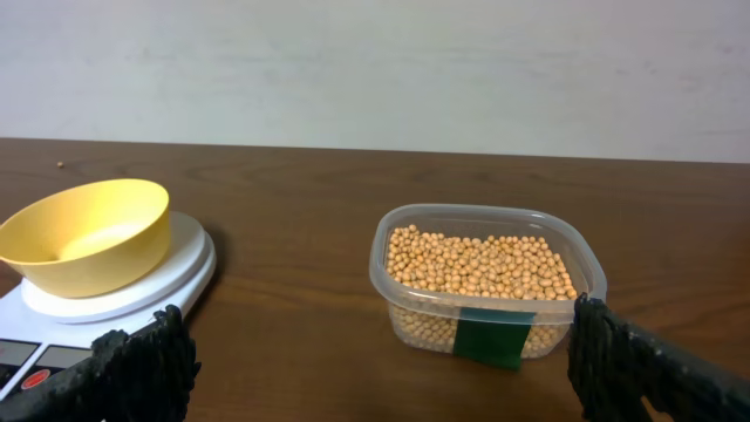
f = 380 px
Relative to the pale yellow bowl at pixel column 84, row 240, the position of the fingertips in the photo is lower.
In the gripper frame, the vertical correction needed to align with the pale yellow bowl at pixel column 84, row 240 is 0.095 metres down.
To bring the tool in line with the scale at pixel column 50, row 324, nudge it left.
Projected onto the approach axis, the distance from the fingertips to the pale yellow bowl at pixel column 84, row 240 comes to 0.221 metres.
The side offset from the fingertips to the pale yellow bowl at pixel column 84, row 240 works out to 0.258 metres to the left.
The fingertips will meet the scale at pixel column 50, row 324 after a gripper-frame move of 0.244 metres to the left, 0.127 metres down and 0.150 metres forward.
